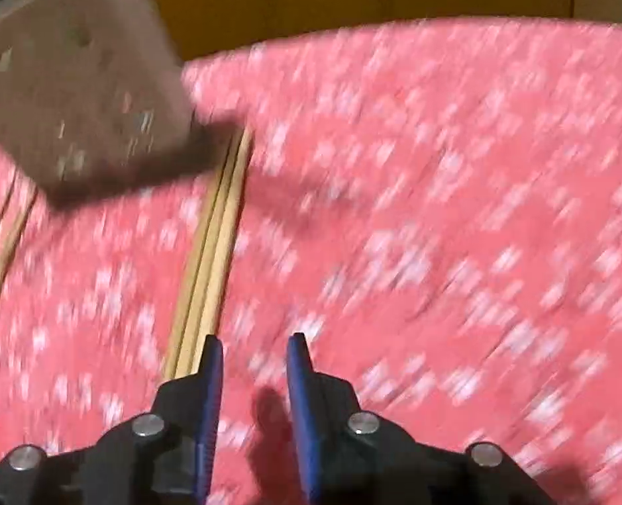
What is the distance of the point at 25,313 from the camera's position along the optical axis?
0.646 feet

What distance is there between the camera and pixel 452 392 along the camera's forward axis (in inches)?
5.52

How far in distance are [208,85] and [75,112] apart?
0.138 metres

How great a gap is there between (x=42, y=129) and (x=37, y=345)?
0.127 m

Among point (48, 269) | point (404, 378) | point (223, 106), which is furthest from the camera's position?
point (223, 106)

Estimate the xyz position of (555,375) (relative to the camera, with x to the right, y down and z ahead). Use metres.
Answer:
(0.098, 0.047, 0.134)

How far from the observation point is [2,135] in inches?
7.46

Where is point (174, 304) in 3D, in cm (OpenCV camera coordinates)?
(-6.4, 2.5, 18.4)

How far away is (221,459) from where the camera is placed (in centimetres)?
13.9

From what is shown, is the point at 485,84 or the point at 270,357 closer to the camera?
the point at 270,357

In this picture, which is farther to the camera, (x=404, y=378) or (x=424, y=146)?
(x=424, y=146)

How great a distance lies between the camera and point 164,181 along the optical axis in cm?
23.8

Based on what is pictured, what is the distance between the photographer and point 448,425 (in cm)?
13.3

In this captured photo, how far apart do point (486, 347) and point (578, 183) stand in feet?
0.375

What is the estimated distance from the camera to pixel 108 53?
164 millimetres

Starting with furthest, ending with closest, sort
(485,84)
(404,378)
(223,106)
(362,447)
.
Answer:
(223,106), (485,84), (404,378), (362,447)

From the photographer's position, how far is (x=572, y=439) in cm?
11.8

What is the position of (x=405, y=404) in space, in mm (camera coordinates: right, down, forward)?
(36, 56, 141)

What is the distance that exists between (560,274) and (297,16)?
4.265 ft

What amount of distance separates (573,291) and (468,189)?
0.245ft

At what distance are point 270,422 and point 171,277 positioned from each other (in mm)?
91

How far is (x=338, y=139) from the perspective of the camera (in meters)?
0.235

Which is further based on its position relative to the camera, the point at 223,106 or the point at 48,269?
the point at 223,106
